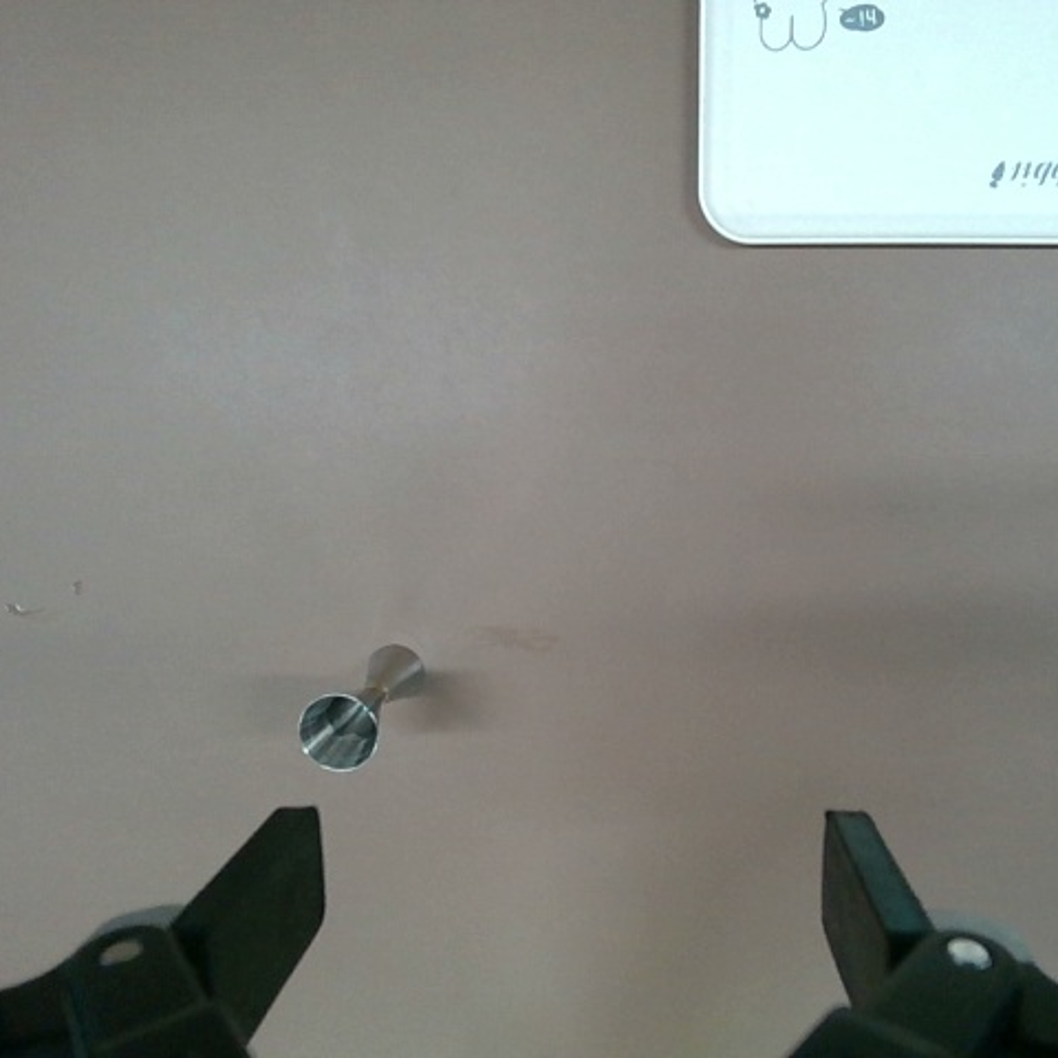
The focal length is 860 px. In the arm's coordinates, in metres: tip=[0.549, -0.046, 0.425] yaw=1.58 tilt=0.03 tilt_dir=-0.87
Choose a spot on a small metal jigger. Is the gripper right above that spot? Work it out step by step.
Small metal jigger: at (338, 721)
Going straight down, the gripper lands at: (625, 562)
Error right in the image ≈ -0.172 m
Error up in the image ≈ -0.080 m
Image right, in the arm's axes = (cos(yaw), sin(yaw)) = (cos(1.58), sin(1.58)) = (-0.009, 1.000)
Image up, in the arm's axes = (-sin(yaw), cos(yaw)) = (-1.000, -0.009)
Move = error right × image right + error up × image up = -0.172 × (-0.009, 1.000) + (-0.080) × (-1.000, -0.009) = (0.082, -0.171) m
Goal = tip + move = (0.549, -0.046) + (0.082, -0.171) = (0.631, -0.217) m
Distance to move = √(0.082² + (-0.171)²) = 0.190 m
Lined up (within 0.02 m)? 0.190 ≥ 0.02, so no
